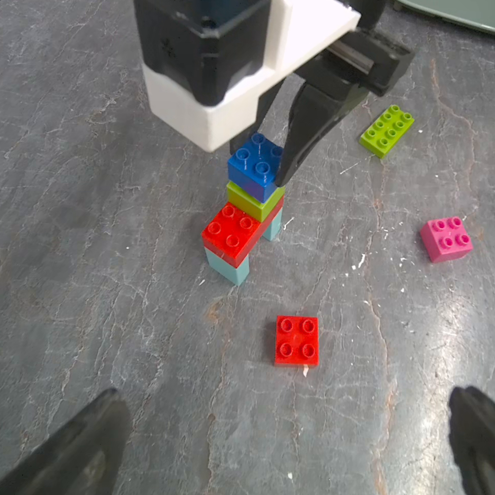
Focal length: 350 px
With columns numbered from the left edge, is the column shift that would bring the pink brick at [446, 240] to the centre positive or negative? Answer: Negative.
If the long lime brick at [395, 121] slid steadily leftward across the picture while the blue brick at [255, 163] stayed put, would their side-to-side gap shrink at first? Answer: Yes.
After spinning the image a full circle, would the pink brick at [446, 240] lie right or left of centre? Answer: Right.
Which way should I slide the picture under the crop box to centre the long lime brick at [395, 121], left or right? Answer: Left.
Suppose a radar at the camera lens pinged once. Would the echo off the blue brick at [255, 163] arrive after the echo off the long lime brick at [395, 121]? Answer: No.
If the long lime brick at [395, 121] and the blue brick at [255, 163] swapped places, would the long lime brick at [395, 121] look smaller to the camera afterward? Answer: No.
